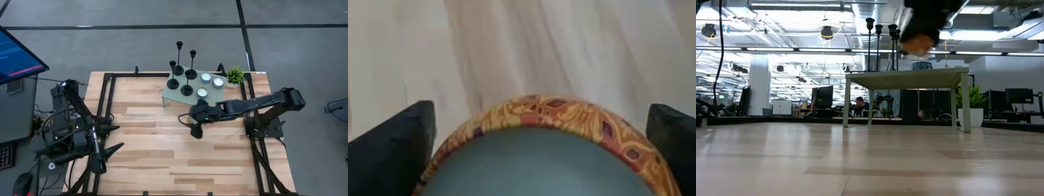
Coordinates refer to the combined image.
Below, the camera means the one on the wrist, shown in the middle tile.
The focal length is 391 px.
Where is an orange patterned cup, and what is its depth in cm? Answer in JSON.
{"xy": [548, 183], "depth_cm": 7.8}
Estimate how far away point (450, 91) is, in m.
0.30
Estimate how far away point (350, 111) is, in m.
0.30
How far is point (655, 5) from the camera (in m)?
0.32
